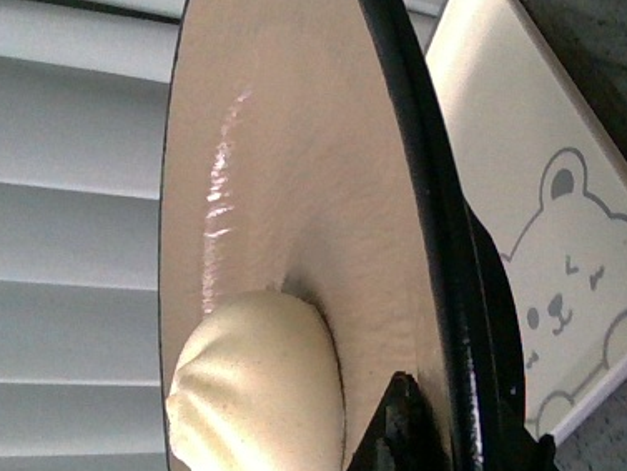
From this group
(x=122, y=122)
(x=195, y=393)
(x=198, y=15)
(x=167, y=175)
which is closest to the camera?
(x=195, y=393)

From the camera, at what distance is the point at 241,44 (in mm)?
192

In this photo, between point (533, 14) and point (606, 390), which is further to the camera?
point (533, 14)

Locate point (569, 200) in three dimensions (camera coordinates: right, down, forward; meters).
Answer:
(0.106, -0.014, 0.267)

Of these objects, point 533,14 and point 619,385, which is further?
point 533,14

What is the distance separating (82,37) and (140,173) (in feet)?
0.367

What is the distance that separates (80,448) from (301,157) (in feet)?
2.392

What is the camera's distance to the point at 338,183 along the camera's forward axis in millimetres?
151

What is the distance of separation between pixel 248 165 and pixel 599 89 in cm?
15.2

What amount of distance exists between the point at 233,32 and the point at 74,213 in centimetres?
41.6

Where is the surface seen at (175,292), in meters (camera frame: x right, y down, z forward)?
(-0.055, 0.023, 0.273)

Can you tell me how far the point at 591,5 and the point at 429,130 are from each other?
24.3cm

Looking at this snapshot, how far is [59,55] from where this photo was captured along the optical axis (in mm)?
453

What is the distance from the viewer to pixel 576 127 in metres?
0.265

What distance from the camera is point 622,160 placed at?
235 mm

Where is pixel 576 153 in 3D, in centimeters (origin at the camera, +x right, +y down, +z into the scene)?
(10.7, -3.3, 26.3)

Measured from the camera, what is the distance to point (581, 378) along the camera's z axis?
0.242 meters

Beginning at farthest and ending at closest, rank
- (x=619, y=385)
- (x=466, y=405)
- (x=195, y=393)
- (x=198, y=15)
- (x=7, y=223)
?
1. (x=7, y=223)
2. (x=619, y=385)
3. (x=198, y=15)
4. (x=195, y=393)
5. (x=466, y=405)

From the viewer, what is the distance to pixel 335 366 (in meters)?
0.161

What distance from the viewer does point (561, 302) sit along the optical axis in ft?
0.865

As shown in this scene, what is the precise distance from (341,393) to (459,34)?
296 mm

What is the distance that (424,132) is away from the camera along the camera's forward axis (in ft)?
0.247

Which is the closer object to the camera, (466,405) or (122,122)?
(466,405)
